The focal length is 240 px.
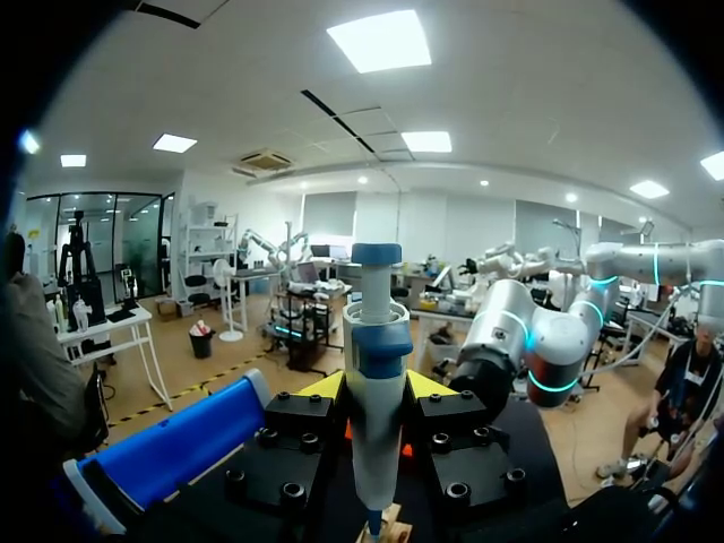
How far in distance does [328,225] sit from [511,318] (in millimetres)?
6013

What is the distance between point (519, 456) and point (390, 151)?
144.94 inches

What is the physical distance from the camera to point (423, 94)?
1646 millimetres

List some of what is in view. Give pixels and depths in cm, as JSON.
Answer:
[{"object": "pipette", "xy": [376, 420], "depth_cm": 9.6}]

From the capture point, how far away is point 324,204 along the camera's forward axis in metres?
5.97

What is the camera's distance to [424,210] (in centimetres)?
507.0

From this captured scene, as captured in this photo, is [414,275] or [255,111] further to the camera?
[414,275]

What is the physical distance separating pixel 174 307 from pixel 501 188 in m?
6.08

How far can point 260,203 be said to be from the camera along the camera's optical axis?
509.0 cm

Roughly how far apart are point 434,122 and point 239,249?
8.879 ft

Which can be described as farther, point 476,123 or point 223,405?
point 476,123

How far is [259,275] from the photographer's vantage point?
3.02 m

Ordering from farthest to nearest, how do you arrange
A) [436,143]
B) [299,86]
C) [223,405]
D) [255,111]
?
[436,143] > [255,111] > [299,86] > [223,405]

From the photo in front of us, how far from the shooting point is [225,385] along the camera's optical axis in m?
1.63

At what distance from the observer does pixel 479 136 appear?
7.508ft

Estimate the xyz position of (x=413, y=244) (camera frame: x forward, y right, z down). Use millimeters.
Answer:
(5232, 884, -840)

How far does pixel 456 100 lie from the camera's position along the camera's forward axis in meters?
1.64

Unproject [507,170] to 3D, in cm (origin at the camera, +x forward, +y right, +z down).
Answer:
(297.4, 204.9, -172.7)
